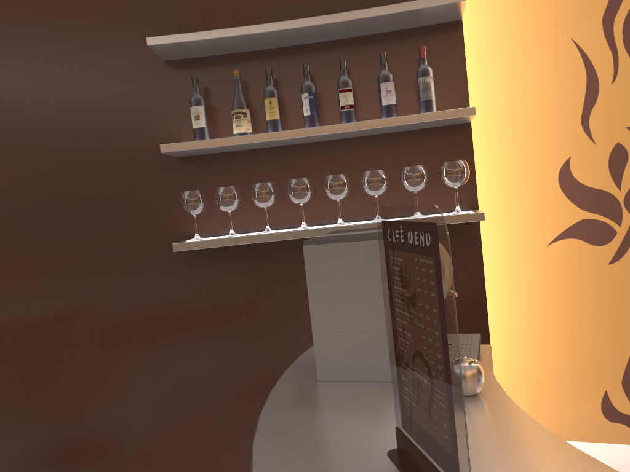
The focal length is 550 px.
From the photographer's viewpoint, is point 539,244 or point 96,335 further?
point 539,244

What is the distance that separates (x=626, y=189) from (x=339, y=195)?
1630 millimetres

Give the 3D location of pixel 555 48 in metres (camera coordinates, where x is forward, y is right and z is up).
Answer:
(2.95, 1.30, 1.02)

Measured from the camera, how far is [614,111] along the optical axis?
287cm

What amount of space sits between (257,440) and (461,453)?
46 centimetres

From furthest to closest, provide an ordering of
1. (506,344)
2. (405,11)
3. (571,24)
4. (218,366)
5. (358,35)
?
1. (506,344)
2. (571,24)
3. (218,366)
4. (358,35)
5. (405,11)

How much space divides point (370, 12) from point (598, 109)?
1479 mm

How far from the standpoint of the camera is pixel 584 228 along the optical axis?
2.98 meters

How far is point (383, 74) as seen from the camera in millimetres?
2308

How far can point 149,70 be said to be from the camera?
252cm

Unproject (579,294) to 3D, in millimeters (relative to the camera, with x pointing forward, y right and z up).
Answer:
(3028, 1470, -323)

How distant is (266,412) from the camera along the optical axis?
3.76 feet

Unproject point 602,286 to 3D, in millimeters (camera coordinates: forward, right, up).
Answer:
(2982, 1569, -274)

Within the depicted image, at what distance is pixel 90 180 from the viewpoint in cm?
253

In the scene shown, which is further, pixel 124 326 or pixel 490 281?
pixel 490 281

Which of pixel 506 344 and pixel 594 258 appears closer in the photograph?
pixel 594 258

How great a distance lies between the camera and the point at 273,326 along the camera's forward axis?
2600 millimetres

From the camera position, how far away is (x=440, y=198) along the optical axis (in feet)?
8.08

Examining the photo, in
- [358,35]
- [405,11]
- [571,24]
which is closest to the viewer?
[405,11]

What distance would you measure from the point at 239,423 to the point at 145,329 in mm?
639

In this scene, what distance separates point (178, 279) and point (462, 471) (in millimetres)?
2079

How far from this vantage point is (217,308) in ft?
8.53

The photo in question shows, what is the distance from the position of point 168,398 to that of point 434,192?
1.59 metres
